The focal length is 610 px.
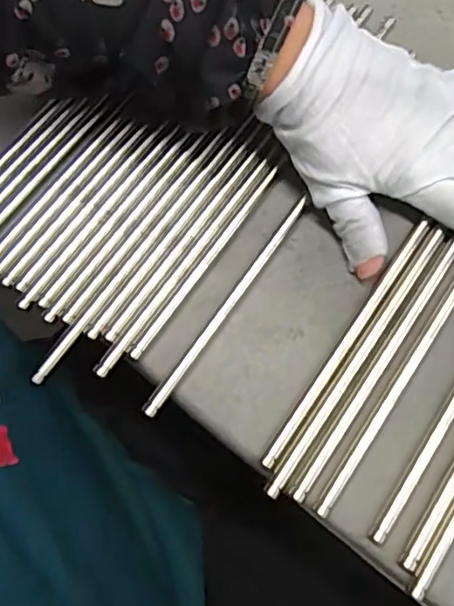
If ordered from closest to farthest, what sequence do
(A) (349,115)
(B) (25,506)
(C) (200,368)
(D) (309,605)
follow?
(B) (25,506) → (A) (349,115) → (C) (200,368) → (D) (309,605)

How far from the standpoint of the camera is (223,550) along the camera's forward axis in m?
0.431

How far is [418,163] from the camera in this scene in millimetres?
275

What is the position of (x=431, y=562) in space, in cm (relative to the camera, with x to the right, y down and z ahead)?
(8.3, 10.3, 24.6)

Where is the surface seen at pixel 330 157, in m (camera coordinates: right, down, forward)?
(0.048, -0.068, 0.273)

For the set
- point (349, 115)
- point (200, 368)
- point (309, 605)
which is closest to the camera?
point (349, 115)

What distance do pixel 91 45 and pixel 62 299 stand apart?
0.402 ft

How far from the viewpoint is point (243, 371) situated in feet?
0.956

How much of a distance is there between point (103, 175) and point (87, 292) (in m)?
0.068

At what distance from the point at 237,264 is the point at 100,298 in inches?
2.71

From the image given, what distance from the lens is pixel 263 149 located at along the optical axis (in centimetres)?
31.9

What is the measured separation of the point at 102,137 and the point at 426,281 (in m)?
0.192

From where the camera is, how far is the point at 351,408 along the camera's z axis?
0.272 m

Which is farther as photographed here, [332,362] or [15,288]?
[15,288]

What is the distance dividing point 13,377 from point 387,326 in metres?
0.170

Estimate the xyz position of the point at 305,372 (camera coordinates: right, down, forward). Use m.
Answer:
(0.037, 0.031, 0.284)

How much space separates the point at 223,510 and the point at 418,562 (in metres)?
0.208

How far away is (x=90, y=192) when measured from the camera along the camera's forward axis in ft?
1.095

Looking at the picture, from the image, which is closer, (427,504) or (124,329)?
(427,504)

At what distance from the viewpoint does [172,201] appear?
1.056 feet

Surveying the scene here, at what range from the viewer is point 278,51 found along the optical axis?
25.4 centimetres

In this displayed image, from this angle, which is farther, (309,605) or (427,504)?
(309,605)

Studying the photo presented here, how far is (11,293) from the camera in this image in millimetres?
321
